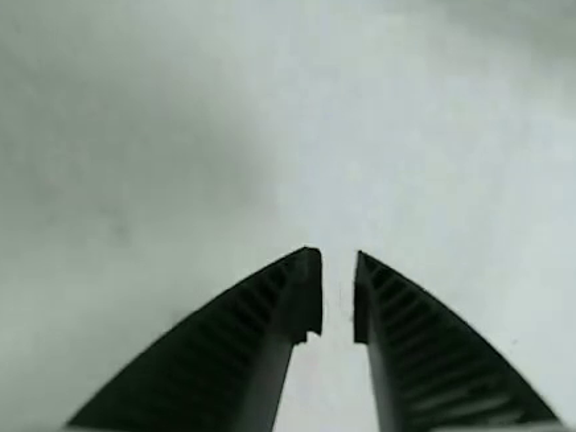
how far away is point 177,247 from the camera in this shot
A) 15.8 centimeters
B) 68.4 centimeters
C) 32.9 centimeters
A

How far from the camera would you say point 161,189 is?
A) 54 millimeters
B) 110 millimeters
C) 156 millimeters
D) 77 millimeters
C

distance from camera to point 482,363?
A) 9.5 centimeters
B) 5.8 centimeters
A

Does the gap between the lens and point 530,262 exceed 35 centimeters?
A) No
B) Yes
A

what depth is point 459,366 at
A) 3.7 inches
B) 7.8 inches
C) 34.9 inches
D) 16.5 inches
A

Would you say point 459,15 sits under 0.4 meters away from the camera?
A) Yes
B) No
A

